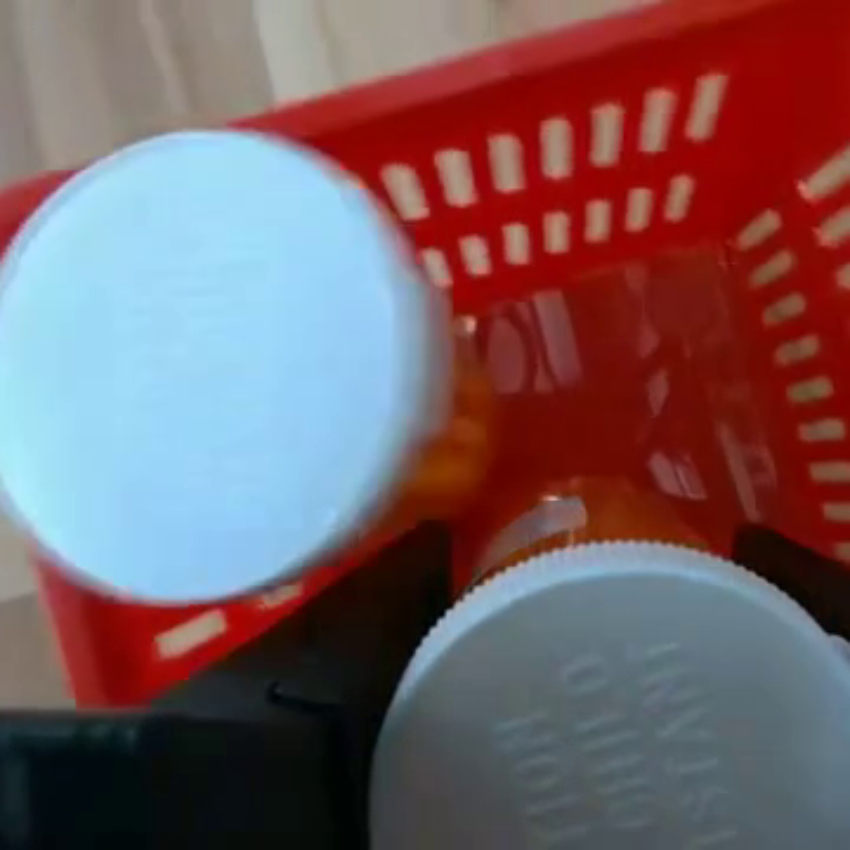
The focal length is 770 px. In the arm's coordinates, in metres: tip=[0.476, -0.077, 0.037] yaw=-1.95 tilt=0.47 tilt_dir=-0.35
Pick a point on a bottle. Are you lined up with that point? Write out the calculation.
Bottle: pixel (622, 700)
Where the gripper would land: (604, 566)
Error right in the image ≈ -0.002 m
Error up in the image ≈ -0.008 m
Image right, in the arm's axes = (cos(yaw), sin(yaw)) = (cos(-1.95), sin(-1.95)) = (-0.370, -0.929)
Image up, in the arm's axes = (-sin(yaw), cos(yaw)) = (0.929, -0.370)
Move = error right * image right + error up * image up = -0.002 * (-0.370, -0.929) + (-0.008) * (0.929, -0.370) = (-0.007, 0.005) m
New position = tip + move = (0.476, -0.077) + (-0.007, 0.005) = (0.469, -0.072) m
Distance to move = sqrt((-0.007)^2 + 0.005^2) = 0.009 m
Lined up (within 0.02 m)? 0.009 < 0.02, so yes
